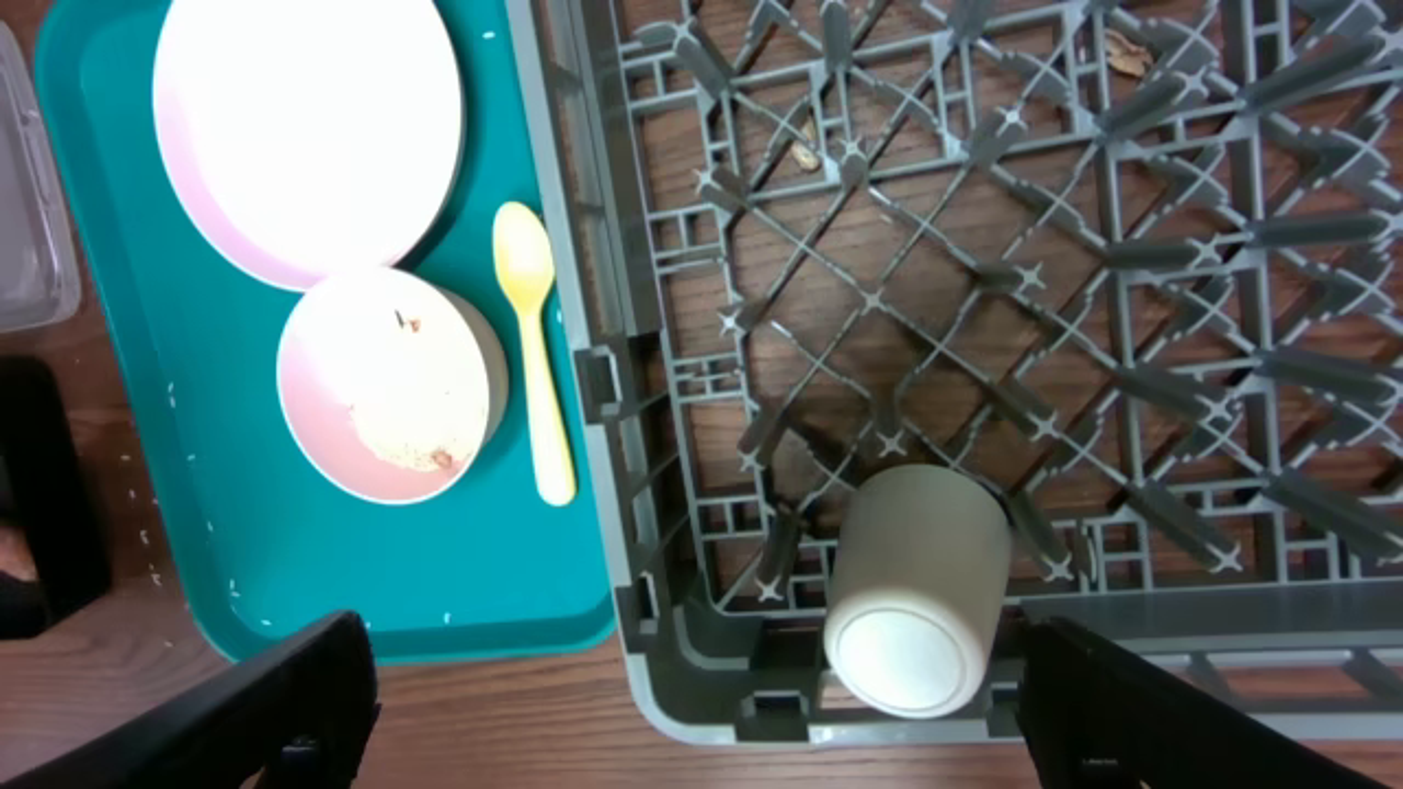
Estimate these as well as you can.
Which image direction, left or right, takes a centred tool toward the white cup?
1. left
2. right
Answer:
2. right
Would the white cup get closer to the centre if the camera's view shifted right?
1. no
2. yes
Answer:
2. yes
Sharing only one half of the picture, left or right, which half would mostly show the grey rack at (1112, 229)?
1. right
2. left
Answer:
1. right
